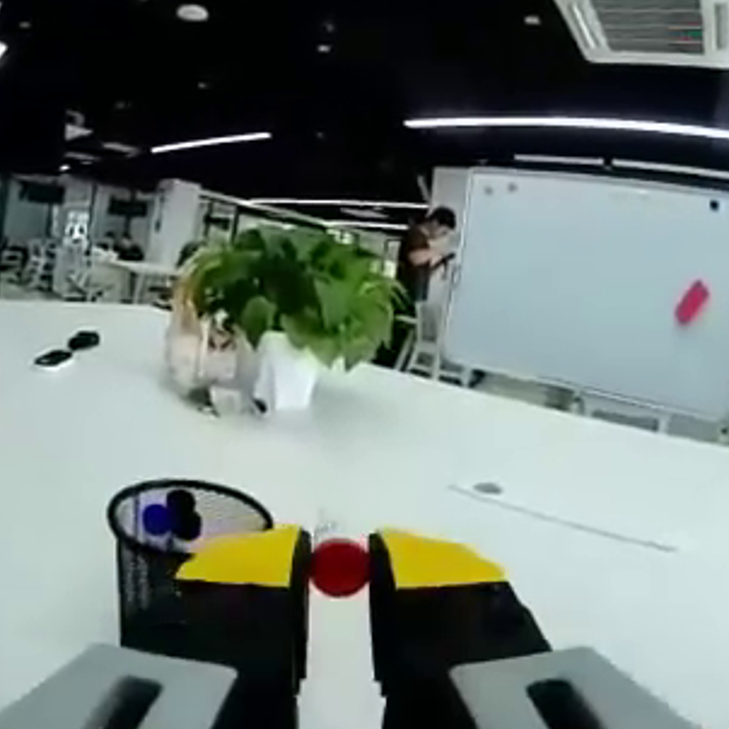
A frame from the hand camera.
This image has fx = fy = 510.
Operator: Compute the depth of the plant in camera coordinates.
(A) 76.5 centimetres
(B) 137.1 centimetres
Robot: (A)
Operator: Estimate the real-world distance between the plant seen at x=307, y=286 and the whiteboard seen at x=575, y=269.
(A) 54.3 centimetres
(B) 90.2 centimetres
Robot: (B)
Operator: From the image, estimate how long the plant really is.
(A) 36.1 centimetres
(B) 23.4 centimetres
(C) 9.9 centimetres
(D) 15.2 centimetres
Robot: (A)
